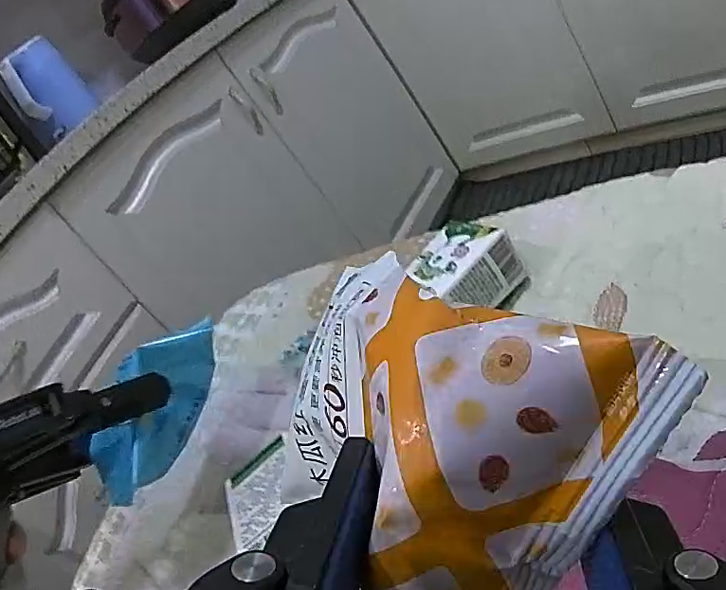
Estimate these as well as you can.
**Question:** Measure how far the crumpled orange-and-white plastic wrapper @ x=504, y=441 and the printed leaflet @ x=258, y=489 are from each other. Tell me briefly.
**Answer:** Estimated: 23 cm.

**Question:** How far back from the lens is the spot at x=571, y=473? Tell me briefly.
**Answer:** About 8 cm.

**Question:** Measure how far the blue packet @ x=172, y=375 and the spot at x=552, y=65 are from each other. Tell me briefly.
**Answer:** Roughly 120 cm in a straight line.

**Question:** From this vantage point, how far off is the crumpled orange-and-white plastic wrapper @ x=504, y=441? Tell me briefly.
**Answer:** Maybe 9 cm.

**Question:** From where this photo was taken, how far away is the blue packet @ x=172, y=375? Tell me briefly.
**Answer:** 31 cm, roughly.

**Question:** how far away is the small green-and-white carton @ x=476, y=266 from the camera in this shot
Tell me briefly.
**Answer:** 30 cm or so.

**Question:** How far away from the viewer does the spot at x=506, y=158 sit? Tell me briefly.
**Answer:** About 148 cm.

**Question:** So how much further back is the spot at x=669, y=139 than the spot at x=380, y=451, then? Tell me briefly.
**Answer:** The gap is 110 cm.

